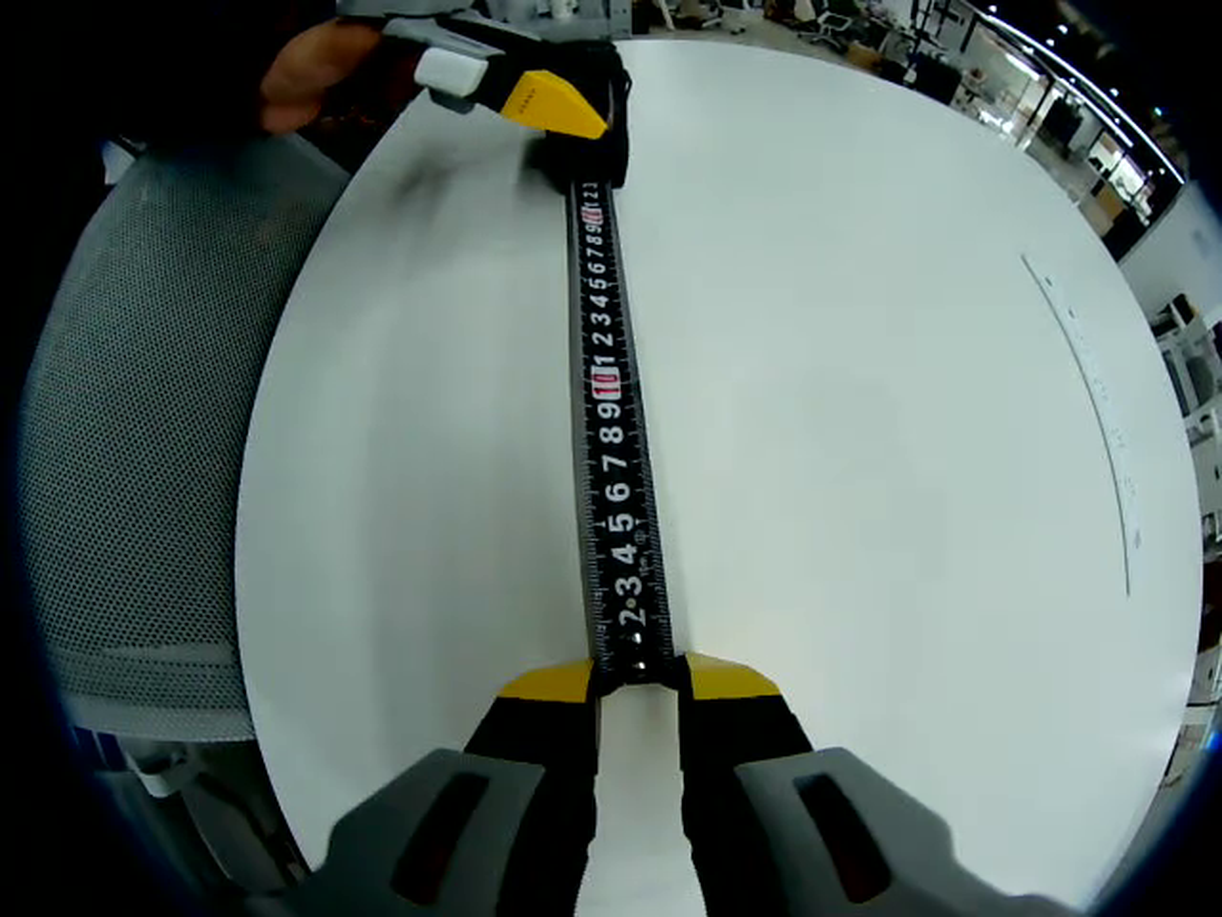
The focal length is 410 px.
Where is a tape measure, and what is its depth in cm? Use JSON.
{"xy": [617, 507], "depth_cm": 12.5}
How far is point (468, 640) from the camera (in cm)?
12.9
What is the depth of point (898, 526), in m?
0.135
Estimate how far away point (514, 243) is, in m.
0.179
